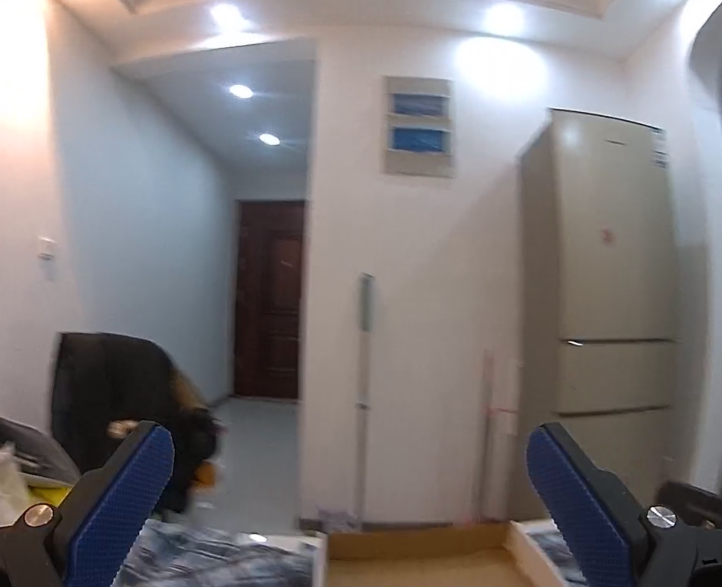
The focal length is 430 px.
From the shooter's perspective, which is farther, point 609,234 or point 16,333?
point 16,333

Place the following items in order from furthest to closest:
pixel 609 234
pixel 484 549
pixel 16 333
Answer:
pixel 16 333 → pixel 609 234 → pixel 484 549

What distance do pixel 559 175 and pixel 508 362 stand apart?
83.2 cm

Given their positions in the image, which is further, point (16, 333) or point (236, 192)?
point (236, 192)

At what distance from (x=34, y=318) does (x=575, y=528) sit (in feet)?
7.041

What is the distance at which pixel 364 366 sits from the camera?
178.5 cm

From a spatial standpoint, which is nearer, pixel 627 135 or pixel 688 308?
pixel 627 135

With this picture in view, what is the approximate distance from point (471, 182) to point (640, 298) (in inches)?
35.06

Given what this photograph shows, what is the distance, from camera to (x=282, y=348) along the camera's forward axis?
14.477 feet

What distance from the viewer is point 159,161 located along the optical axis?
8.992ft

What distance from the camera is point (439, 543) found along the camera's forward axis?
0.438 metres

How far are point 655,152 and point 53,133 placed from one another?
263.3 centimetres

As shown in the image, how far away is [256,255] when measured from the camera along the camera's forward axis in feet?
14.813

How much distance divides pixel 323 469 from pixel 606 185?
1.610 metres

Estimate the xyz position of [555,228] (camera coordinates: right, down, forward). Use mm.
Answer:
(676, -227, 1369)

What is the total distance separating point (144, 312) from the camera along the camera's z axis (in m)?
2.646

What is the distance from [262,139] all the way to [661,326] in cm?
329.2

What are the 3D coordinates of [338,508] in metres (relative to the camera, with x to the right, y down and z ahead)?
(-0.097, 0.965, 1.747)

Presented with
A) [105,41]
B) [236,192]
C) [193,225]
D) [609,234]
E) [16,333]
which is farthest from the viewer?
[236,192]

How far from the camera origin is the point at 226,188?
423.0 cm

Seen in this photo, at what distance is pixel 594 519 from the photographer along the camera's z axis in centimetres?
6.9

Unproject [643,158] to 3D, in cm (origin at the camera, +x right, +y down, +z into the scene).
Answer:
(105.8, -50.5, 128.8)

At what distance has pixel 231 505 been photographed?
6.310 ft
